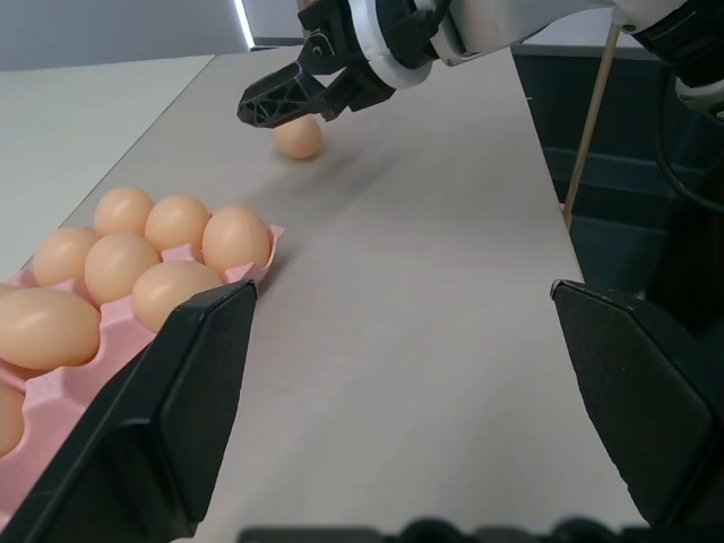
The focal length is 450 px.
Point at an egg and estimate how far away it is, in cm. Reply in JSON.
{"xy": [170, 283], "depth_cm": 22.2}
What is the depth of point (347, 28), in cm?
23.7
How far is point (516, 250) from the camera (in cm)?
27.3
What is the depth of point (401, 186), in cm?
33.8
